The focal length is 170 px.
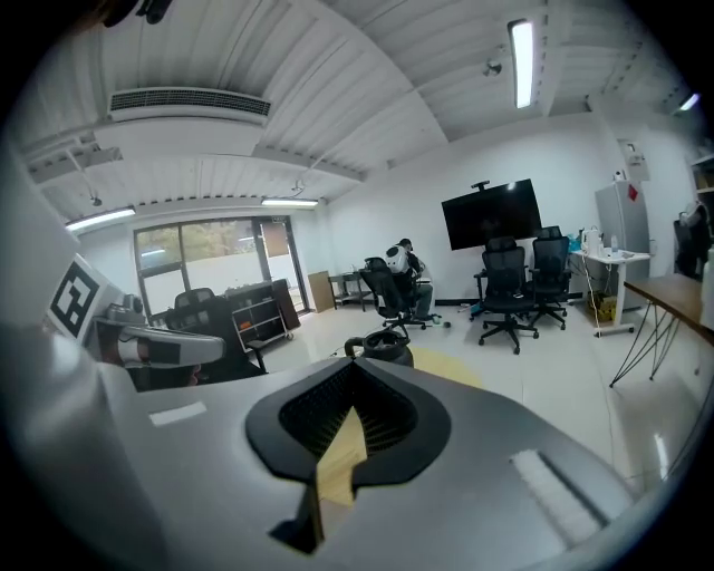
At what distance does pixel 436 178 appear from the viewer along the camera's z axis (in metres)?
2.44

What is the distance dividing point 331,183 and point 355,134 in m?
1.52

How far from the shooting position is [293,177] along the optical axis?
2.87 metres

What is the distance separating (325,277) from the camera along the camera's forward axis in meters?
4.39

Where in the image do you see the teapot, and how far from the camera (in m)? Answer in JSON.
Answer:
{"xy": [384, 346], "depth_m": 0.368}

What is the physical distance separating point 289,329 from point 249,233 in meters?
2.51

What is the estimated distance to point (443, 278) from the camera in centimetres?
277.3

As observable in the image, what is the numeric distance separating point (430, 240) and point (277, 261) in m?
3.51

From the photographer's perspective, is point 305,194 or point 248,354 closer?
point 248,354

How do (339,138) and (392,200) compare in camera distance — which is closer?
(339,138)

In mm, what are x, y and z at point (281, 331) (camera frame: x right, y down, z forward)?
(-1368, 896, 2842)

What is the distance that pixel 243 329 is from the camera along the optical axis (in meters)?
2.29

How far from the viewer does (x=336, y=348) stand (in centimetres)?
223.7

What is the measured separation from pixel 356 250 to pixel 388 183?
163.4 centimetres

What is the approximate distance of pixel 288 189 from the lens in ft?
10.65

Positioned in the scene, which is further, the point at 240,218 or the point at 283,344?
the point at 240,218

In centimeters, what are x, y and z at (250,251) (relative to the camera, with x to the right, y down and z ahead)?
(-248.7, -72.3, 351.8)

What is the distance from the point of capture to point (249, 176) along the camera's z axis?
2372 millimetres
